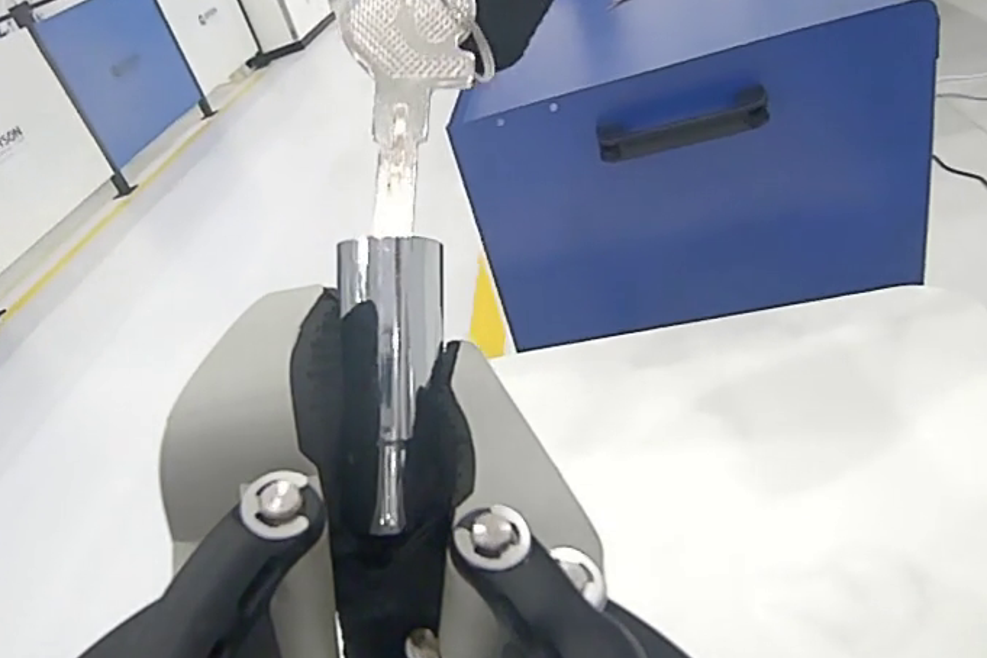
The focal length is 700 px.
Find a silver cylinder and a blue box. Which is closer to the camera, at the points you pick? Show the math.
Silver cylinder: pixel (389, 273), depth ≈ 11.8 cm
Blue box: pixel (710, 145), depth ≈ 61.5 cm
Compare the depths: 11.8 < 61.5
Closer: silver cylinder
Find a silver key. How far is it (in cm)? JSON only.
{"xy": [402, 28], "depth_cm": 12.7}
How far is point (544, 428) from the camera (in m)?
0.606
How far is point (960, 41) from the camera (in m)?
2.212
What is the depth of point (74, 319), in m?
2.931
